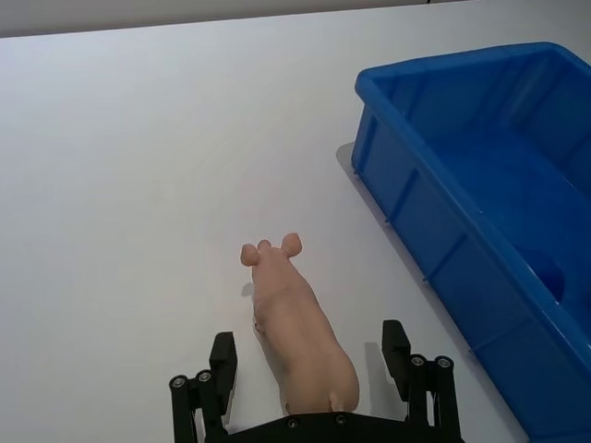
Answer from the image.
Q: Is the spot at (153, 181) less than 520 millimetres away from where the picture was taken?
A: yep
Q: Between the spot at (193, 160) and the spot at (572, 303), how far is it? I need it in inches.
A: 10.2
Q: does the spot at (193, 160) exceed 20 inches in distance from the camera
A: nope
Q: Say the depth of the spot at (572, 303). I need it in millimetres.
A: 215
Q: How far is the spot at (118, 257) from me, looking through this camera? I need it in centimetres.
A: 20.5
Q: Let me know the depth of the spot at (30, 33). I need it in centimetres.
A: 33.1
